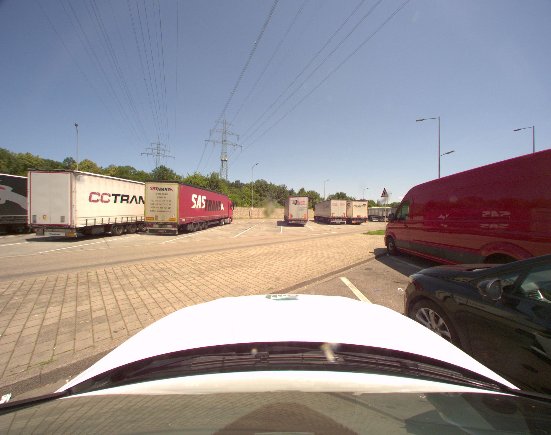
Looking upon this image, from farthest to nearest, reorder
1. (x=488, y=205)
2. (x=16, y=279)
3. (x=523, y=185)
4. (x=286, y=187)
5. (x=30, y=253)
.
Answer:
(x=286, y=187) > (x=30, y=253) > (x=16, y=279) > (x=488, y=205) > (x=523, y=185)

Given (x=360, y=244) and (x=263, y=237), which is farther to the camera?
(x=263, y=237)

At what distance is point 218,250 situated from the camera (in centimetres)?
890

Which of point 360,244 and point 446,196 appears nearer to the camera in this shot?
point 446,196

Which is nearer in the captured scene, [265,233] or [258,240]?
[258,240]

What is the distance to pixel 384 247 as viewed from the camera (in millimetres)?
9273

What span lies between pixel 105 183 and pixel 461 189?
1782cm

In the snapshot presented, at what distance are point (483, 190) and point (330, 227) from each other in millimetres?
23581

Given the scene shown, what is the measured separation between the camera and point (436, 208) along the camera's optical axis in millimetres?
5470

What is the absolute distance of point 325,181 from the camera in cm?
6857

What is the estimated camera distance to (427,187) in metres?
5.99

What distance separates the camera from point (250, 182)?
185ft

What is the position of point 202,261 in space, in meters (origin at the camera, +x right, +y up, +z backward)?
(-2.33, -1.35, -6.21)

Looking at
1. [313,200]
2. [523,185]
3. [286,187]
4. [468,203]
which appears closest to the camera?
[523,185]

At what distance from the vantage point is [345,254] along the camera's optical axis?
7.57m

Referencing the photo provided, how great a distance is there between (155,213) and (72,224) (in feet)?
14.5

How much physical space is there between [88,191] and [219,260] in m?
11.4

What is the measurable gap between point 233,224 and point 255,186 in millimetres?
28711

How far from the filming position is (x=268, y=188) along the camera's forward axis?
57.2 metres

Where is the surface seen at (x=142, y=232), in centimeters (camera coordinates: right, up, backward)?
(-1141, -132, -1718)

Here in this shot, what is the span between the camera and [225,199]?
26.9 metres

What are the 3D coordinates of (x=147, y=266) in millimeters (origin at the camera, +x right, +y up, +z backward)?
(-3635, -1353, -5686)

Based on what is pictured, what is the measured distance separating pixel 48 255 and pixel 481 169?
566 inches
